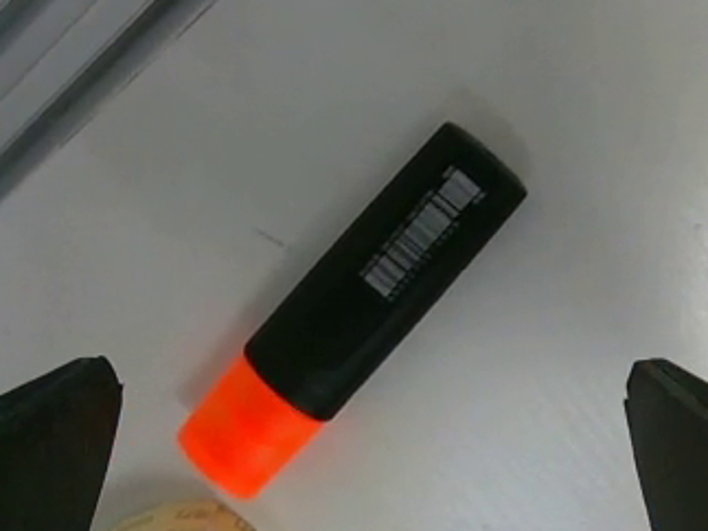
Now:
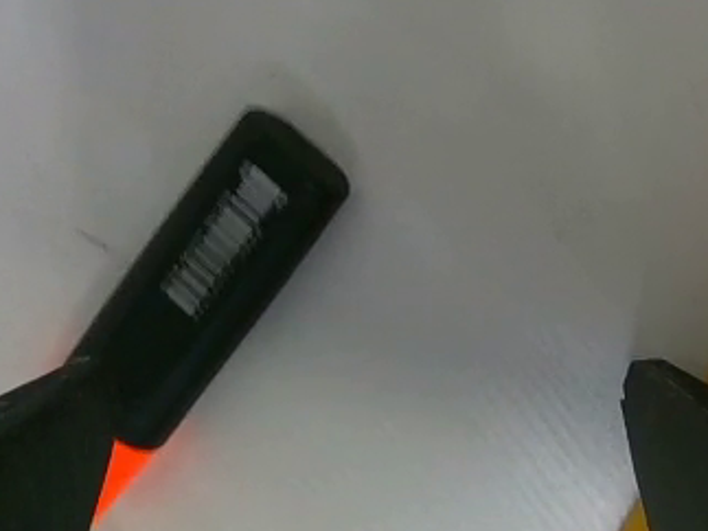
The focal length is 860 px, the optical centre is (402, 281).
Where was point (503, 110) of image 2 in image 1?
[657, 127]
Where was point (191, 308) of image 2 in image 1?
[387, 290]
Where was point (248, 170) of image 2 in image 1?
[452, 173]
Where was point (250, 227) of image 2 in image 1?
[449, 220]
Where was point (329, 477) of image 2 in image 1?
[479, 439]
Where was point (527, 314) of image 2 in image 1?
[666, 291]
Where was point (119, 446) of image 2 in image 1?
[296, 418]
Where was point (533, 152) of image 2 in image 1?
[680, 160]
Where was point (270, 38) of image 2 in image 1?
[461, 66]
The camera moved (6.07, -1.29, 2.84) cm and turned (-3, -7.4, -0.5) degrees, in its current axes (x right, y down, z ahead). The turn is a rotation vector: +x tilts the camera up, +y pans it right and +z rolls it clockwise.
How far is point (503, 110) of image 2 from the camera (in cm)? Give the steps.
Match in image 1: (657, 127)
Lens distortion: small
Corrected for the turn = (657, 127) rotated by (3, 7.4, 0.5) degrees = (789, 74)
Disparity in x = 789 - 503 = 286 px
Pixels from centre = 789 - 402 = 387 px
Depth = (focal length * move right - pixels from centre * move ahead) / disparity = (860 * 6.07 - 387 * 2.84) / 286 = (5220.2 - 1099.08) / 286 = 4121.12 / 286 = 14.4 cm
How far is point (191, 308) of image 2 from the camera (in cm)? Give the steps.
Match in image 1: (387, 290)
Lens distortion: small
Corrected for the turn = (387, 290) rotated by (3, 7.4, 0.5) degrees = (499, 245)
Disparity in x = 499 - 191 = 308 px
Pixels from centre = 499 - 402 = 97 px
Depth = (focal length * move right - pixels from centre * move ahead) / disparity = (860 * 6.07 - 97 * 2.84) / 308 = (5220.2 - 275.48) / 308 = 4944.72 / 308 = 16.1 cm
